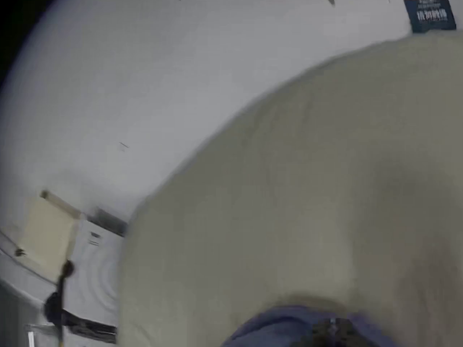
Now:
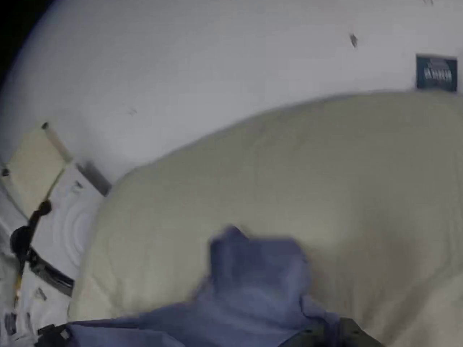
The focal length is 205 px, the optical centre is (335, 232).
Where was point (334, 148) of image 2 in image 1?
[348, 111]
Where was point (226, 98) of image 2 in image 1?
[212, 99]
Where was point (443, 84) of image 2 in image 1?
[440, 24]
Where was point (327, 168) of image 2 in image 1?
[347, 135]
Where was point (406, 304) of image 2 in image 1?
out of view
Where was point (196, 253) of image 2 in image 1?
[219, 273]
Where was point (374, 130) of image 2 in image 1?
[387, 81]
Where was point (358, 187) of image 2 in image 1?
[392, 147]
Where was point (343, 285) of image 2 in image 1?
[408, 278]
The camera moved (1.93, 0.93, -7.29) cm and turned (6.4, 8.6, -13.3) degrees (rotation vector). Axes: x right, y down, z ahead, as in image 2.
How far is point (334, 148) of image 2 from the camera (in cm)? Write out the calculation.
In image 1: (348, 111)
Lens distortion: too large to triangulate
Estimated depth ≈ 42.9 cm
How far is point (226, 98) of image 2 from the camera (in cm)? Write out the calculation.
In image 1: (212, 99)
Lens distortion: too large to triangulate
Estimated depth ≈ 59.3 cm
